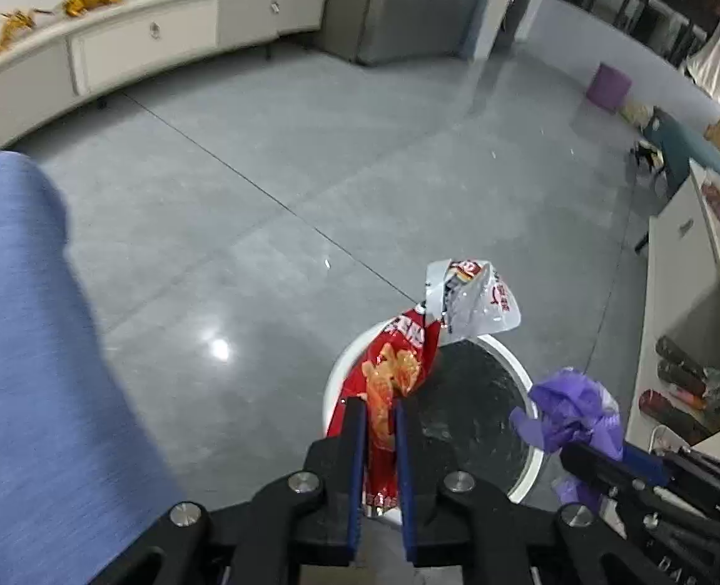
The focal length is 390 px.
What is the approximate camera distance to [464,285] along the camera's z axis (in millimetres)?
144

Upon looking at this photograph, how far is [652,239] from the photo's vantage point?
3.182ft

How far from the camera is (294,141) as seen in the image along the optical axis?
111.7 cm

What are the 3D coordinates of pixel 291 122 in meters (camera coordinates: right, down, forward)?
(-0.234, -0.574, 1.193)

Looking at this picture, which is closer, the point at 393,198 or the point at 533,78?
the point at 393,198

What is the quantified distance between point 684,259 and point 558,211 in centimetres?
52.9

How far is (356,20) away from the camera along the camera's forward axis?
1457 millimetres

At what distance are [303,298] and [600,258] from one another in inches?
37.39

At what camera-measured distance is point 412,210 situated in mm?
1001

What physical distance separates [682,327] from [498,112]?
1398 millimetres

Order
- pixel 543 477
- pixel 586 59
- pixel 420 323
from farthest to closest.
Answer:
1. pixel 586 59
2. pixel 543 477
3. pixel 420 323

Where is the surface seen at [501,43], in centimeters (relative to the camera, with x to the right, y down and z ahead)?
(113.1, -207.1, 252.1)

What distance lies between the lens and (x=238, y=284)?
0.76 m

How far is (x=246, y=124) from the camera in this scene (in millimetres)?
1145

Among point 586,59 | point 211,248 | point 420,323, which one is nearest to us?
point 420,323

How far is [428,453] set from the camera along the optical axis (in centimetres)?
8.7

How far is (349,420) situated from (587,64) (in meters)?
3.91

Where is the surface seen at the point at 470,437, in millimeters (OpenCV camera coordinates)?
(156, 207, 503)

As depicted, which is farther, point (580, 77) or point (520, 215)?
point (580, 77)

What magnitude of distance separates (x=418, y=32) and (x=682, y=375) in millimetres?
1936

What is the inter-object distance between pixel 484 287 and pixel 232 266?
2.343 feet

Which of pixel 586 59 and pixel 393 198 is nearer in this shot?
pixel 393 198

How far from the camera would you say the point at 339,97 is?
1.38 metres
